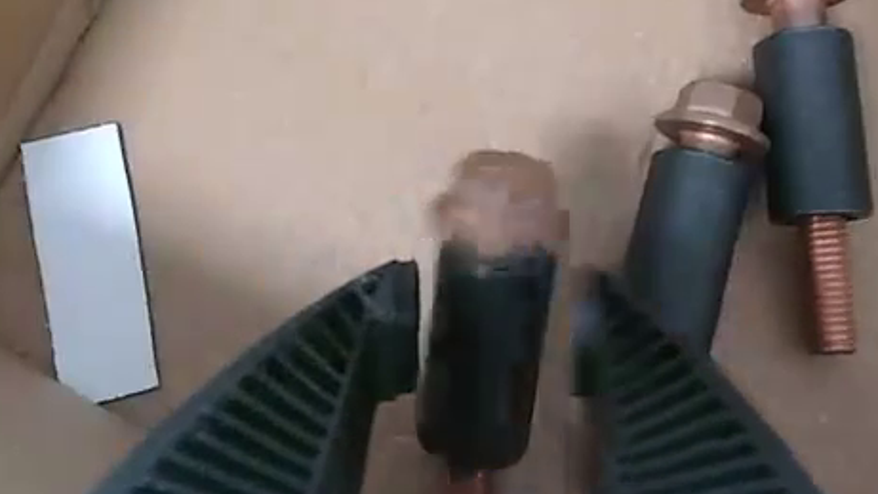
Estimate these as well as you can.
Input: From the image, estimate how long the white label really is. Answer in centimetres.
Output: 5.0 cm
Input: Judging by the image, how wide do you think the white label is (centimetres)?
Output: 1.8 cm
